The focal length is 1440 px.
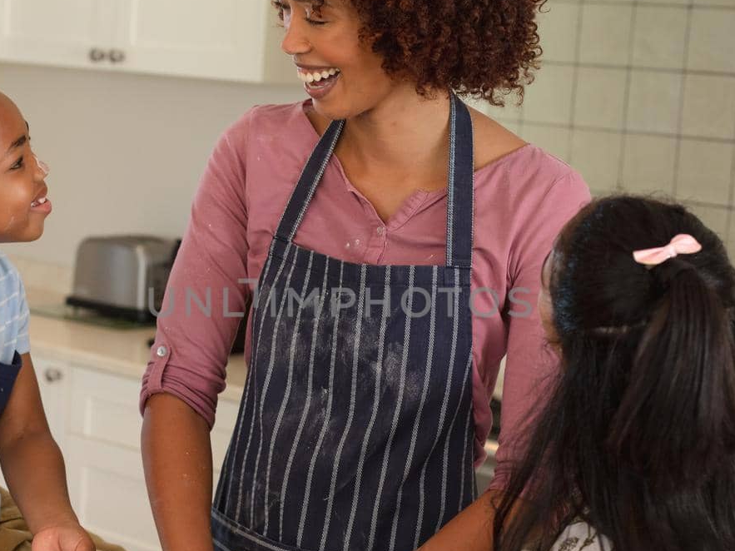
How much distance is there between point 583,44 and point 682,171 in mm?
344

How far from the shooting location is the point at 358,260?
1.48 m

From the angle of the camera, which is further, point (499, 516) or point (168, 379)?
point (168, 379)

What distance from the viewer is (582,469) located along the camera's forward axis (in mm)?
1103

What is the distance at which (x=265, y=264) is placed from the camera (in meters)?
1.53

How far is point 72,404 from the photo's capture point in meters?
3.09

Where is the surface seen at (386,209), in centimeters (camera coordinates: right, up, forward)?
(2, 7, 150)

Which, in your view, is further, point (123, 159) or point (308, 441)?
point (123, 159)

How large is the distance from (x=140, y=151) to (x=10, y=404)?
2.23 m

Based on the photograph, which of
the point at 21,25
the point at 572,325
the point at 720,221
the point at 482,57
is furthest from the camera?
the point at 21,25

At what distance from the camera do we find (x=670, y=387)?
41.3 inches

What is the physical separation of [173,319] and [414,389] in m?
0.28

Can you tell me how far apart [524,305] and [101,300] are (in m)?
2.10

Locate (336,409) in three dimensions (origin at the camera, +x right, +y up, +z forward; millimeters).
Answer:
(-32, -137, 1471)

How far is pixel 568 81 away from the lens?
9.92 feet

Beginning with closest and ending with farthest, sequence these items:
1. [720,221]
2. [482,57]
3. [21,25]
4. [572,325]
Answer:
[572,325]
[482,57]
[720,221]
[21,25]

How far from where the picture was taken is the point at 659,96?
2904mm

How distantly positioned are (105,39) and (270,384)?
195 centimetres

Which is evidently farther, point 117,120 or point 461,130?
point 117,120

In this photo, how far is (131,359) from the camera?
9.89ft

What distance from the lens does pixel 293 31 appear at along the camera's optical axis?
54.7 inches

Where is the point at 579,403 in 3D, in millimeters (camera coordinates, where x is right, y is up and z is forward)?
(161, -97, 1098)

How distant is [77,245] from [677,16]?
5.56 ft
